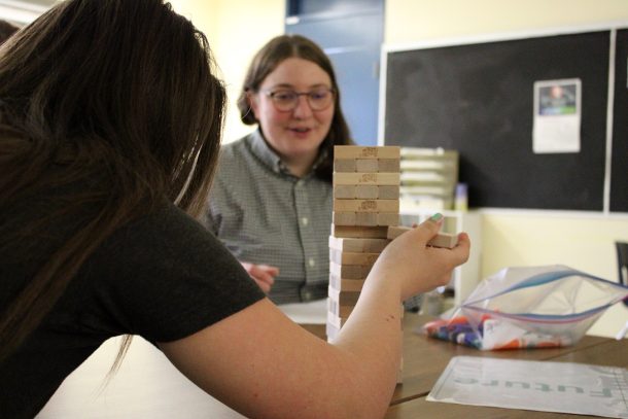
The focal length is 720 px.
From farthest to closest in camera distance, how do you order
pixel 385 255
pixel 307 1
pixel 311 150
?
pixel 307 1
pixel 311 150
pixel 385 255

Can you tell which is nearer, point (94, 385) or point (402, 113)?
point (94, 385)

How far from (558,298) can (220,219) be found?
98cm

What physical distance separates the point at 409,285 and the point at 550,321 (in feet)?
1.92

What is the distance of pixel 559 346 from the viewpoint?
144 cm

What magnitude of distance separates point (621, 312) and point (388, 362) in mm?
3318

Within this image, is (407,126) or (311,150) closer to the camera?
(311,150)

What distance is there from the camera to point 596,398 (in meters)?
1.04

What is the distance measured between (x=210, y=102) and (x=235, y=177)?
1249 mm

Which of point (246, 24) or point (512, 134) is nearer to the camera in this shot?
point (512, 134)

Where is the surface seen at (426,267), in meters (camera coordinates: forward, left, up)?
(1.00, -0.16, -0.08)

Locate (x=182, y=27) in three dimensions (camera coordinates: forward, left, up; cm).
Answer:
(83, 15, 21)

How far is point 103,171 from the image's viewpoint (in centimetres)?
69

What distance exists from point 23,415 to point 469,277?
3.52 meters

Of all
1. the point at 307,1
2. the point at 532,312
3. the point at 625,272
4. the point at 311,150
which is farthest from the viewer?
the point at 307,1

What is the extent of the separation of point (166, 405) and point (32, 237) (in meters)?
0.41

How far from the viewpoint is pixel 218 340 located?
0.68m

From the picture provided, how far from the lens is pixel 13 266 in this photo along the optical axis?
646mm

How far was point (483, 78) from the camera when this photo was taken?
4.14 metres

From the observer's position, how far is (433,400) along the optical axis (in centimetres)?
101

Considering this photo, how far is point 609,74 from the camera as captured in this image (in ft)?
12.3

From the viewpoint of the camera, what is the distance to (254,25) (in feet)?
17.3

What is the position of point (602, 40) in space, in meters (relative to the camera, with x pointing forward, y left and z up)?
(3.76, -1.52, 0.89)
